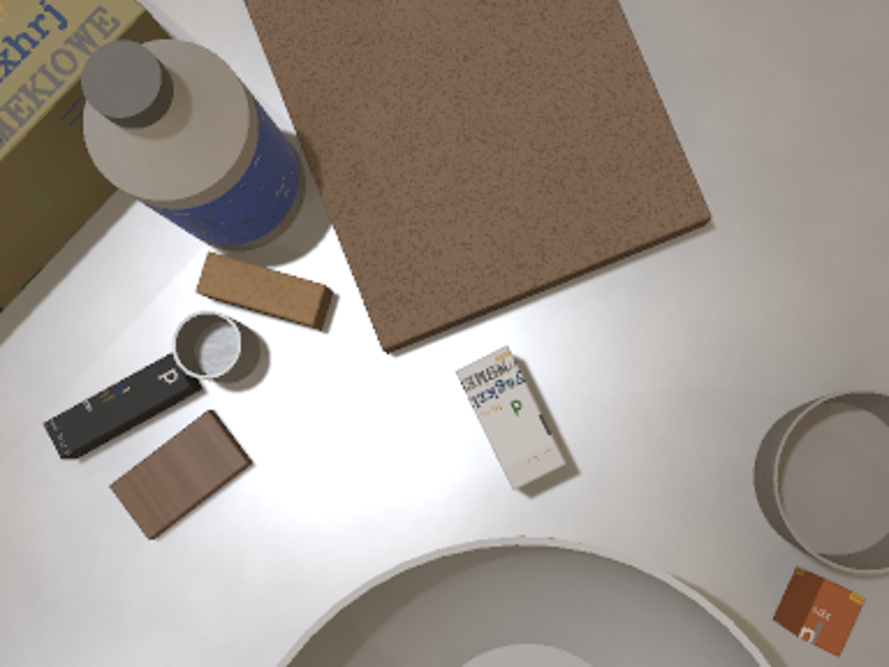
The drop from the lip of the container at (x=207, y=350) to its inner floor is 2.6 cm.
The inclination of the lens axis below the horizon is 81 deg.
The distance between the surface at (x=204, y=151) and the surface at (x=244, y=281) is 10.0 cm.
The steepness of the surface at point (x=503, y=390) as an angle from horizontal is 0 deg.
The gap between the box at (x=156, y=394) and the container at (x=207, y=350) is 0.4 cm.
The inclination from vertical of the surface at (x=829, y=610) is 90 deg.
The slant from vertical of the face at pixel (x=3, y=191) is 0 deg.
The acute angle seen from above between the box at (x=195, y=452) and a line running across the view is 38 deg.
